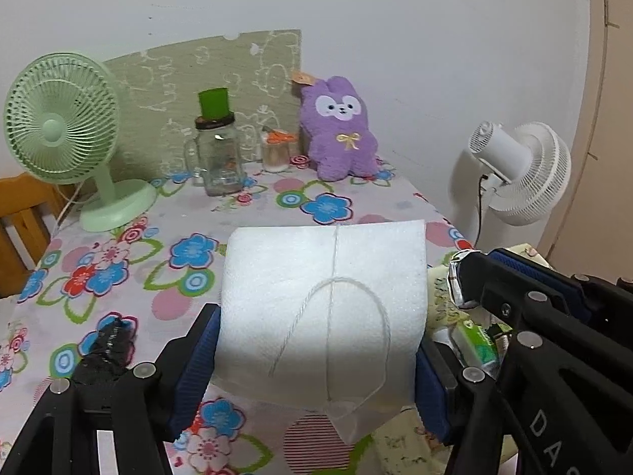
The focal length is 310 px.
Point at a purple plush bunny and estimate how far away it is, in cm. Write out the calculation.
Position in the image: (342, 129)
Edge pixels: (309, 137), (368, 121)
Span in the image = sqrt((368 - 309)^2 + (137 - 121)^2) = 61 px
Actual span: about 11.8 cm
Distance = focal length * actual span / span in the image = 310 * 11.8 / 61 = 60.0 cm
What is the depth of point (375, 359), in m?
0.09
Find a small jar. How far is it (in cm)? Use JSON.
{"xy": [276, 152], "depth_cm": 58.7}
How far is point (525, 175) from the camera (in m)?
0.61
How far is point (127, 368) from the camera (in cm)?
26.0
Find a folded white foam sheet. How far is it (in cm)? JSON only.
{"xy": [324, 306], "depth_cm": 9.7}
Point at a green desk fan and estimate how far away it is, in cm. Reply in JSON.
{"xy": [67, 129], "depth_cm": 32.5}
